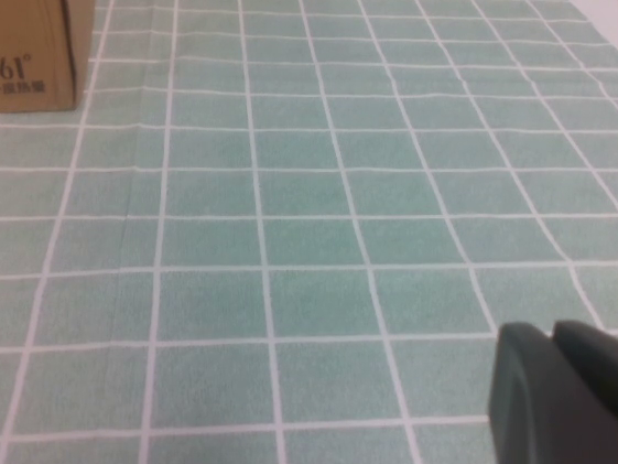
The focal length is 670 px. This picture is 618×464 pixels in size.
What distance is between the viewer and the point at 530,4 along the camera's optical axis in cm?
55.8

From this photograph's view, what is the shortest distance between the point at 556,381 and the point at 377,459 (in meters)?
0.17

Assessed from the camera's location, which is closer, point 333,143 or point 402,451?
point 402,451

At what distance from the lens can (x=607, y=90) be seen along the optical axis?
1.515 feet

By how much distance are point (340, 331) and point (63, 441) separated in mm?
118

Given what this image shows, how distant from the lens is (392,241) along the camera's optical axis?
1.092 feet

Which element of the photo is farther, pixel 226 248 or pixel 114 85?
pixel 114 85

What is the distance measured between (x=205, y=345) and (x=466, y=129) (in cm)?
22.4

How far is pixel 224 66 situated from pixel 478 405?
283mm

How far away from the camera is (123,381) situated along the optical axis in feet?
0.85

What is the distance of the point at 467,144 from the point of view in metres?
0.40

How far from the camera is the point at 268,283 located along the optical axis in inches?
12.00

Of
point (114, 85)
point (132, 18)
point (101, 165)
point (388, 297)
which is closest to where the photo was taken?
point (388, 297)

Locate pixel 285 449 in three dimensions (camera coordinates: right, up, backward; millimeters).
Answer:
(-9, -80, -244)

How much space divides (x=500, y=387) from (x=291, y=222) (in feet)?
0.74

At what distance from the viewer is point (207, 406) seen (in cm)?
25.5

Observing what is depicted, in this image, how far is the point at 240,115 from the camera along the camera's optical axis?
40.7 cm

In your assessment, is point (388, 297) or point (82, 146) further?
point (82, 146)

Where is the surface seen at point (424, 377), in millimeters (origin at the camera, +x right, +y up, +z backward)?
(47, -60, -273)

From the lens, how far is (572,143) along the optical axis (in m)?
0.41

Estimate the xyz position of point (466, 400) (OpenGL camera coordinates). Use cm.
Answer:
(6.3, -6.7, -26.7)

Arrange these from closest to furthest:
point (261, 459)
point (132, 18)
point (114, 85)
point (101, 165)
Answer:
point (261, 459) < point (101, 165) < point (114, 85) < point (132, 18)

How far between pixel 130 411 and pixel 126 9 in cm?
34.4
